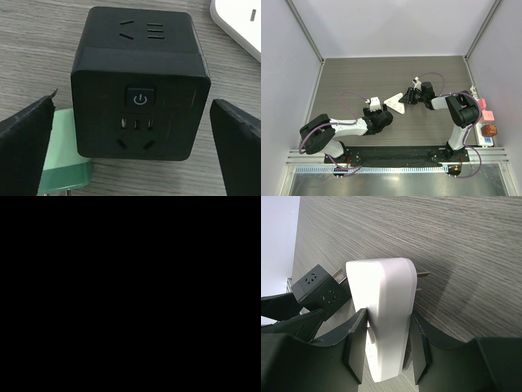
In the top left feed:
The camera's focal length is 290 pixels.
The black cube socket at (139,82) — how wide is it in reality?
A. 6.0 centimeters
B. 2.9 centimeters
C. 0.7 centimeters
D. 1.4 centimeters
A
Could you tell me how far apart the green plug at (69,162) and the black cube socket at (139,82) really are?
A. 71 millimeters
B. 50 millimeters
A
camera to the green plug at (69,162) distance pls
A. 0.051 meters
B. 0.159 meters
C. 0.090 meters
B
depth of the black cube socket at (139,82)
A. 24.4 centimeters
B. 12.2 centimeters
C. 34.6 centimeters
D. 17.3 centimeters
B
